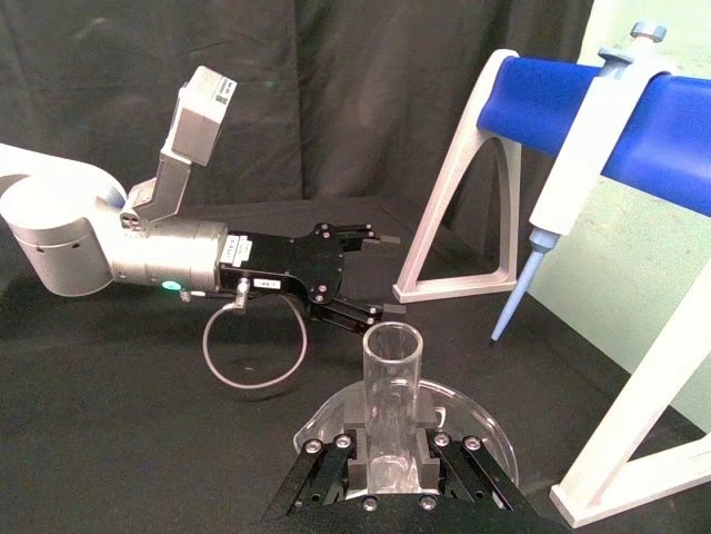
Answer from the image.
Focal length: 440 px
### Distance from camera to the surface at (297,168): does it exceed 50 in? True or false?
false

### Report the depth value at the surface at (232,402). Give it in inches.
14.4

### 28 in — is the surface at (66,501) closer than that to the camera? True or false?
true

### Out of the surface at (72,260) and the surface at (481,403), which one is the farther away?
surface at (481,403)

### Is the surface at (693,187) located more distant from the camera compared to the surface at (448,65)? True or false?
false

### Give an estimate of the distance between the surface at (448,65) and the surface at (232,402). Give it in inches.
25.1

